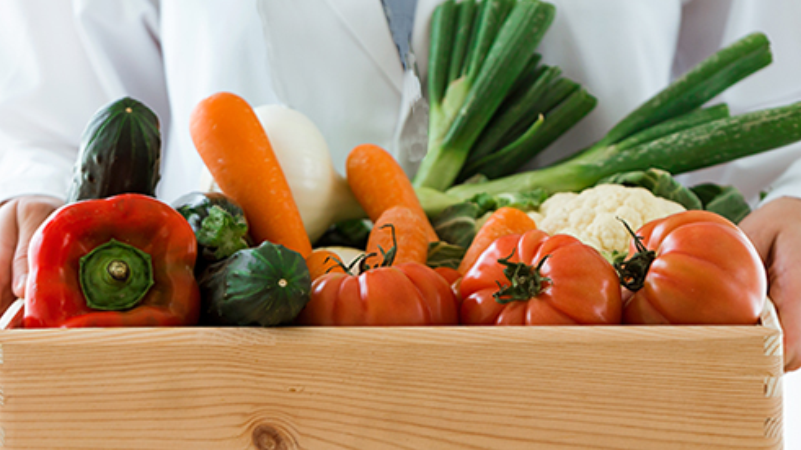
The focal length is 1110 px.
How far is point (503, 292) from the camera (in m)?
0.56
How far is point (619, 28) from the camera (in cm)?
86.3
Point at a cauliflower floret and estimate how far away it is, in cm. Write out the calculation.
Location: (602, 214)
Edges: (532, 219), (684, 209)
Size in the image = sqrt((684 - 532)^2 + (219 - 209)^2) = 152 px
Physical size ≈ 10.0 cm
Distance from the camera = focal length * physical size / size in the image = 1110 * 10.0 / 152 = 73.0 cm
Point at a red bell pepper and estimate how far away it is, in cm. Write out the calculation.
Location: (113, 266)
Edges: (28, 274), (196, 258)
Size in the image = sqrt((196 - 28)^2 + (274 - 258)^2) = 169 px
Physical size ≈ 8.3 cm
Distance from the camera = focal length * physical size / size in the image = 1110 * 8.3 / 169 = 54.5 cm
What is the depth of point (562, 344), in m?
0.52
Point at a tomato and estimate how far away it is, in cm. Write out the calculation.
Location: (540, 282)
Edges: (459, 284), (619, 282)
Size in the image = sqrt((619 - 459)^2 + (284 - 282)^2) = 160 px
Physical size ≈ 8.1 cm
Distance from the camera = focal length * physical size / size in the image = 1110 * 8.1 / 160 = 56.2 cm
